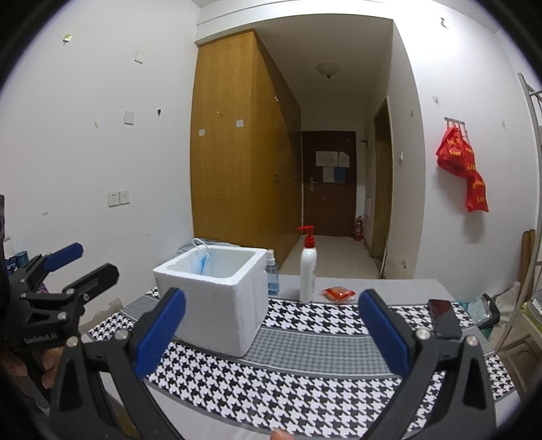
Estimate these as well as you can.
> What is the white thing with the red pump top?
A pump bottle
> How far does the camera sit from the spot at pixel (327,336), in m? Answer in JSON.
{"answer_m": 0.38}
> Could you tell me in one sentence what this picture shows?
A robot gripper with dark jaws and blue pads reaches over a table with a black-and-white patterned cloth, holding a white bin and some bottles, in a white-walled room with a tall wooden cabinet and a hallway leading to a dark door.
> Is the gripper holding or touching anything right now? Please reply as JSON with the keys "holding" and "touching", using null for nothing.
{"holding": null, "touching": null}
> From this vantage point, how far off is the spot at pixel (251,232), in m? Answer in JSON.
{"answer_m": 1.65}
> Distance from the spot at pixel (327,336) to the spot at pixel (307,97), in m? Answer in JSON.
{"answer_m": 3.79}
> Depth estimate for the tiled corridor floor near (334,251), please. [m] Answer in JSON.
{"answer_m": 3.10}
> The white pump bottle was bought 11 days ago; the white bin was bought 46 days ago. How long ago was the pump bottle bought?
11 days ago
